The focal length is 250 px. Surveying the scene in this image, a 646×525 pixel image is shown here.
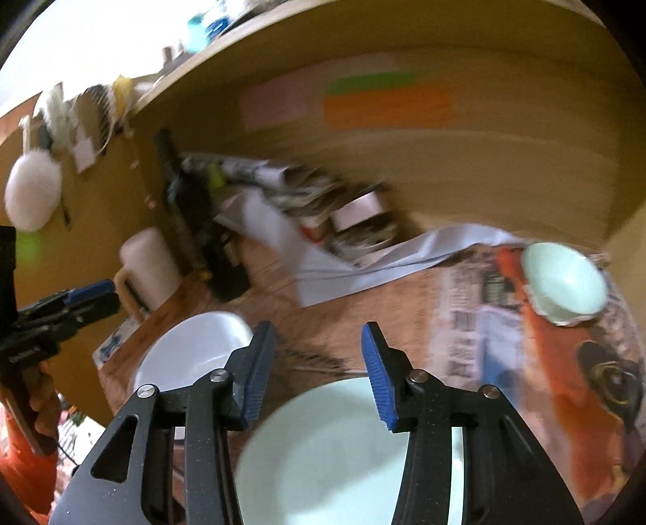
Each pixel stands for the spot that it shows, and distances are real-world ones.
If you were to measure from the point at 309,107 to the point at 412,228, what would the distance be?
0.278 m

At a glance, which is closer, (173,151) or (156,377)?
(156,377)

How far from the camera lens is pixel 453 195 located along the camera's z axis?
35.2 cm

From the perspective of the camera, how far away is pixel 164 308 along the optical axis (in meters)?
0.350

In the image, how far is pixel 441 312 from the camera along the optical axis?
0.919ft

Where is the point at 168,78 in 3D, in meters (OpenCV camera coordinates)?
(-0.186, -0.226, 0.197)

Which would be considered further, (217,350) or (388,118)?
(388,118)

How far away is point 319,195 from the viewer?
0.360 m

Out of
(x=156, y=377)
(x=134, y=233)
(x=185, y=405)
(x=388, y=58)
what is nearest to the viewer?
(x=185, y=405)

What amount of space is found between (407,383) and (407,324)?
0.718 feet

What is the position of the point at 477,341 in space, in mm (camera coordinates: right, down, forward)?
(176, 88, 233)

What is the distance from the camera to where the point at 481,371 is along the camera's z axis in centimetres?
20.1

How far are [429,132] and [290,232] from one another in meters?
0.264

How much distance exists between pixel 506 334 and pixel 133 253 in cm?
52.0

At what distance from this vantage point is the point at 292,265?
37.4 centimetres

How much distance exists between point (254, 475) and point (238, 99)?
580mm

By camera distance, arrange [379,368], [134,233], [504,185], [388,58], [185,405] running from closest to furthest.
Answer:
[185,405] < [379,368] < [388,58] < [504,185] < [134,233]

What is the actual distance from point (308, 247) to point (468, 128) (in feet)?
1.022

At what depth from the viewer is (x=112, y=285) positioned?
0.583 feet

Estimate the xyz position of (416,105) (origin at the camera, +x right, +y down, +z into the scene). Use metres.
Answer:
(0.139, -0.232, 0.297)

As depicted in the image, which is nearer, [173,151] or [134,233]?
[173,151]

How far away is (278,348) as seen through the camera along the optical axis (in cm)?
28.1

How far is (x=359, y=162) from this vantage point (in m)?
0.397
